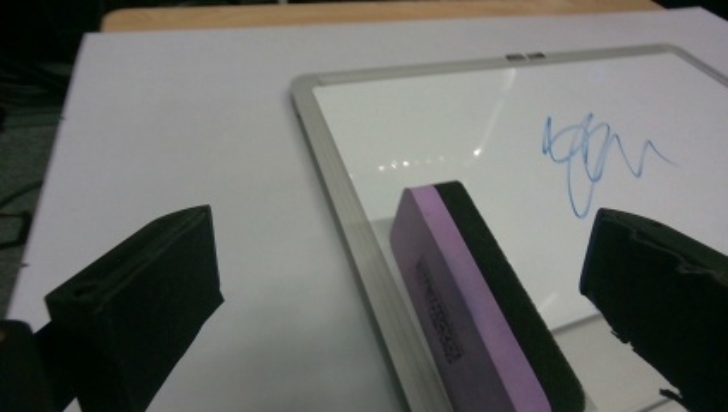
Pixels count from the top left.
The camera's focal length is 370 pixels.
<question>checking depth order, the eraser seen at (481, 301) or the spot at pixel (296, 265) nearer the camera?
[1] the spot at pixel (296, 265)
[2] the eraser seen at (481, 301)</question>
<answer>[2]</answer>
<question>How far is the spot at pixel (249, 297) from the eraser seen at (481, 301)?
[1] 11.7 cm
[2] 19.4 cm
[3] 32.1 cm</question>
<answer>[1]</answer>
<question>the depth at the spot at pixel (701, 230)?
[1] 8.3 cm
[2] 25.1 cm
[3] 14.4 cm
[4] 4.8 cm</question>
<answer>[2]</answer>
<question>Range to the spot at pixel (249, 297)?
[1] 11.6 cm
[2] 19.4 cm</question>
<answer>[2]</answer>
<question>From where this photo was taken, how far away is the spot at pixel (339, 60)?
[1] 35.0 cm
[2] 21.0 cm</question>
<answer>[1]</answer>
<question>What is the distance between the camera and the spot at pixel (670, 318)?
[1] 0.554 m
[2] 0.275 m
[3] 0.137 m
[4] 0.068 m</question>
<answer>[4]</answer>
